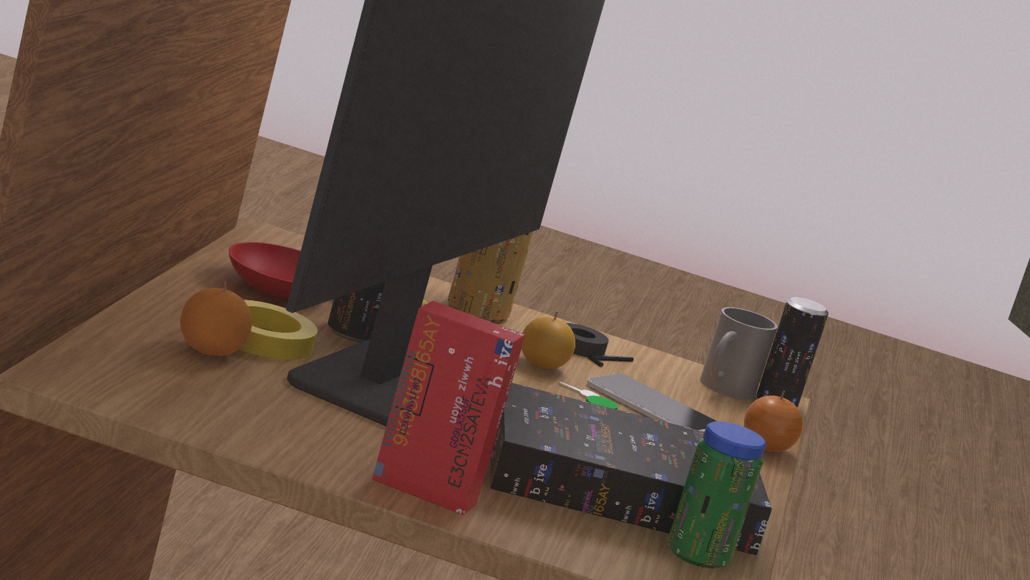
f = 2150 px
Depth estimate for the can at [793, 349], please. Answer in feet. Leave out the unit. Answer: 8.6
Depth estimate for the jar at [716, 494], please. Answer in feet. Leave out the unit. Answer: 6.8
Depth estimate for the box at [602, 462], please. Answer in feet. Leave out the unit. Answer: 7.0
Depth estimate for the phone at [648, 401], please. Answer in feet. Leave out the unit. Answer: 8.2
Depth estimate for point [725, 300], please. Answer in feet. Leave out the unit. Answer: 22.3
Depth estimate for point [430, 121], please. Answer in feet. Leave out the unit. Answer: 7.1
